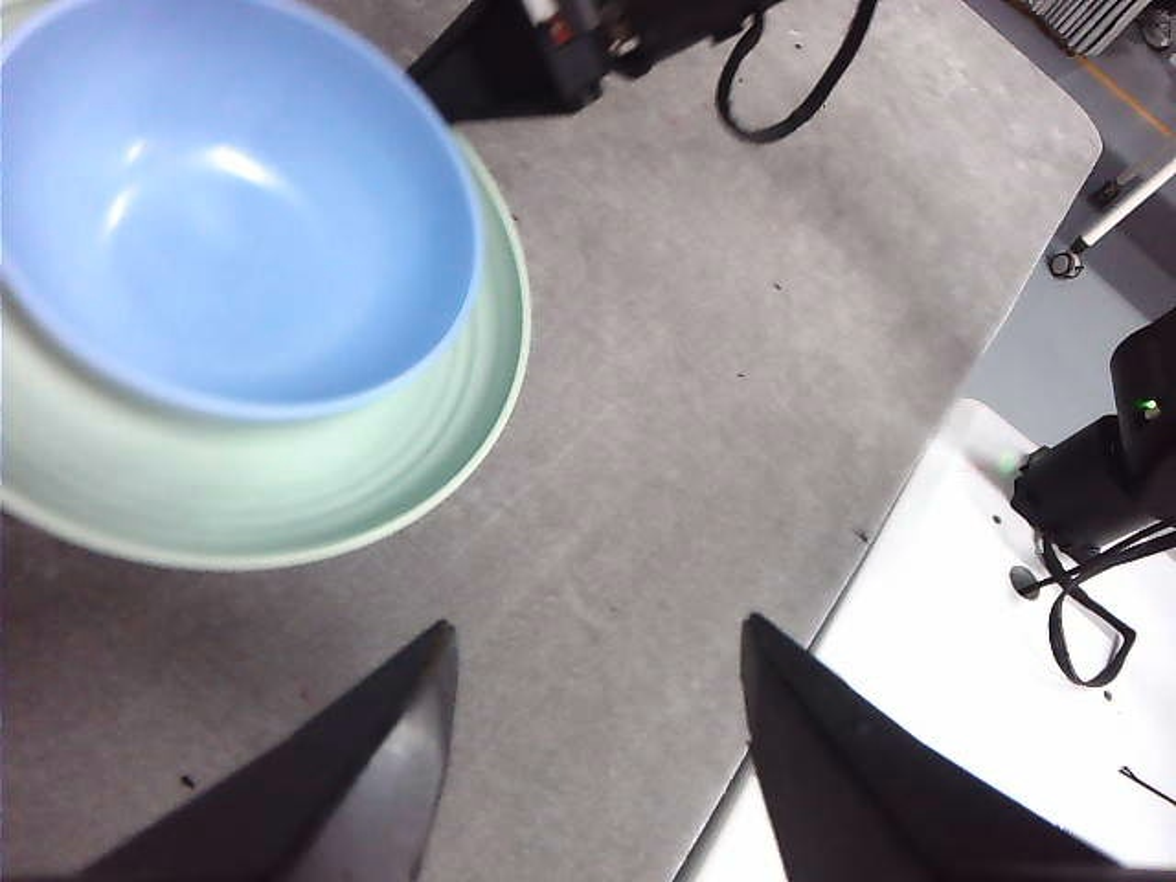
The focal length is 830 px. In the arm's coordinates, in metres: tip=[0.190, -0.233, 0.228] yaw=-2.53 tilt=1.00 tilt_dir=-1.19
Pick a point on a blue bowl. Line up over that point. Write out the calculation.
Blue bowl: at (243, 230)
Where the gripper would land: (404, 859)
Gap right in the image ≈ -0.090 m
Gap up in the image ≈ 0.174 m
Image right, in the arm's axes = (cos(yaw), sin(yaw)) = (cos(-2.53), sin(-2.53)) = (-0.819, -0.574)
Image up, in the arm's axes = (-sin(yaw), cos(yaw)) = (0.574, -0.819)
Move = gap right · image right + gap up · image up = -0.090 · (-0.819, -0.574) + 0.174 · (0.574, -0.819) = (0.174, -0.091) m
Target = tip + move = (0.190, -0.233) + (0.174, -0.091) = (0.364, -0.324) m
Length of the move = √(0.174² + (-0.091)²) = 0.196 m
Lined up to begin with (within 0.02 m)? 0.196 ≥ 0.02, so no
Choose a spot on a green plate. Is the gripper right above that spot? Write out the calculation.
Green plate: at (133, 478)
Where the gripper would land: (404, 859)
Gap right in the image ≈ -0.102 m
Gap up in the image ≈ 0.088 m
Image right, in the arm's axes = (cos(yaw), sin(yaw)) = (cos(-2.53), sin(-2.53)) = (-0.819, -0.574)
Image up, in the arm's axes = (-sin(yaw), cos(yaw)) = (0.574, -0.819)
Move = gap right · image right + gap up · image up = -0.102 · (-0.819, -0.574) + 0.088 · (0.574, -0.819) = (0.134, -0.014) m
Target = tip + move = (0.190, -0.233) + (0.134, -0.014) = (0.324, -0.247) m
Length of the move = √(0.134² + (-0.014)²) = 0.135 m
Lined up (within 0.02 m)? 0.135 ≥ 0.02, so no
